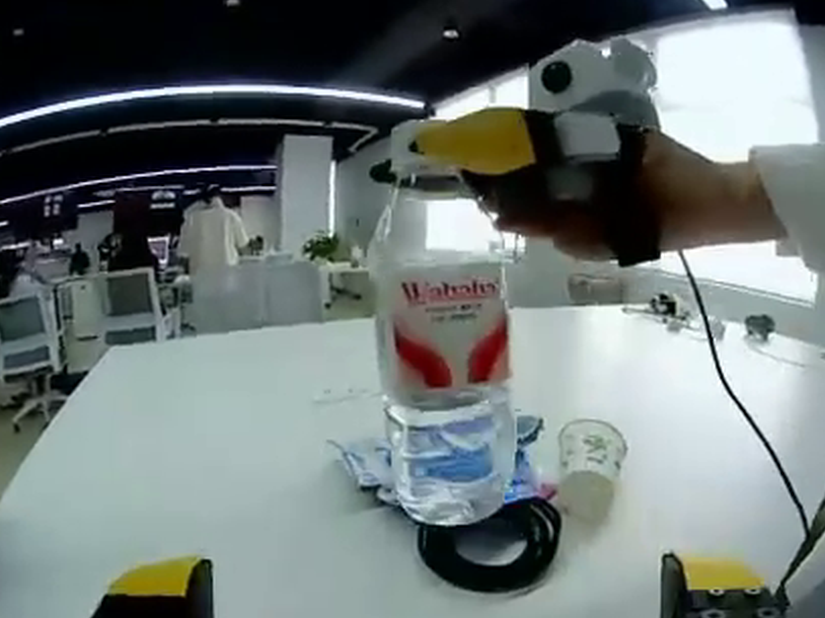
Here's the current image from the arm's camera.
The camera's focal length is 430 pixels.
Query: the red-and-white label at (444, 317), width
(in millimetres) Leave out the unit.
Result: 48
Query: Where along the depth axis is the paper cup at (592, 448), counting from the camera? (in millimetres) Leave out the unit.
Result: 367
